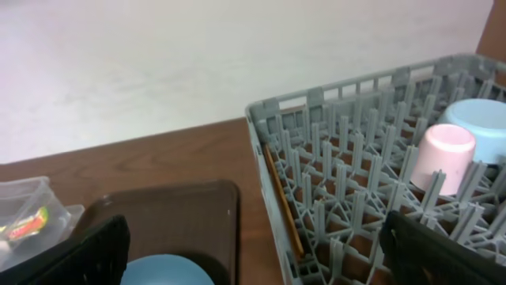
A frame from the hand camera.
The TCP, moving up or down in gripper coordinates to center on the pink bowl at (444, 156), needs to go 87 mm down.
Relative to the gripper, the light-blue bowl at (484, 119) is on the right.
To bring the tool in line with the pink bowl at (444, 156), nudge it right.
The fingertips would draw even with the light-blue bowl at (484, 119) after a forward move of 281 mm.
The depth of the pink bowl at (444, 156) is 337 mm.
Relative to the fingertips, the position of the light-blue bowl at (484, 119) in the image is higher.
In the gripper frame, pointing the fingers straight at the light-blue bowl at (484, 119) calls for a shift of 338 mm to the right and 53 mm down.
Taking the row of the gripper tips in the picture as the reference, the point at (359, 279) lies below it.
